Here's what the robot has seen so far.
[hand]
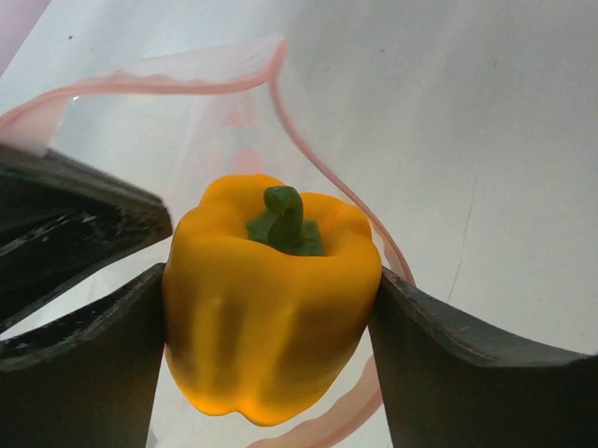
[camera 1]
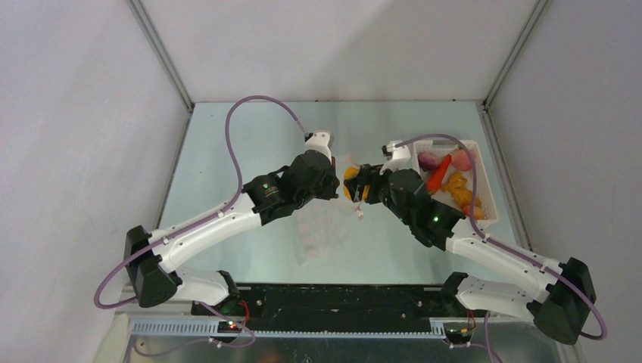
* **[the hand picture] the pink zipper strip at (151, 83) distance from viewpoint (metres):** 0.481
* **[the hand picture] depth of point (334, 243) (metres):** 0.123
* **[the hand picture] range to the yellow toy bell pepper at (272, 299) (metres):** 0.105
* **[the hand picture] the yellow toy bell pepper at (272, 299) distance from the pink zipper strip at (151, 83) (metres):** 0.457
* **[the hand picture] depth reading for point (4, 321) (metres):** 0.111
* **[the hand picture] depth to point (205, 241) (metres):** 0.108
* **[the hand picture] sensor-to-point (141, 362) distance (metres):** 0.110
